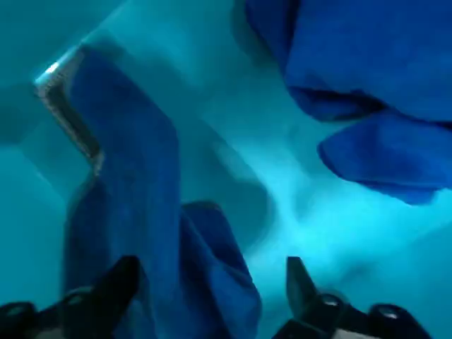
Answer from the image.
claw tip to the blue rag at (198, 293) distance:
1.3 inches
